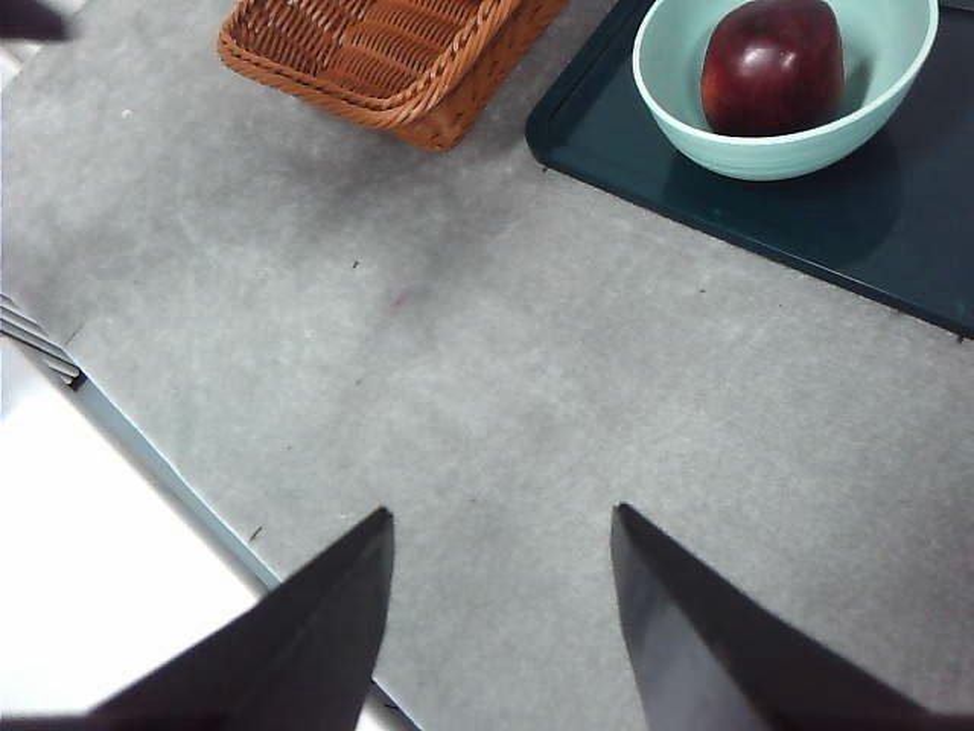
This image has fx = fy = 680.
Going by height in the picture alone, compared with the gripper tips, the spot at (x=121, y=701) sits lower.
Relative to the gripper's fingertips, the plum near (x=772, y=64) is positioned 114 mm to the right, 84 mm up and 212 mm forward.
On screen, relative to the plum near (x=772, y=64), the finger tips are lower.
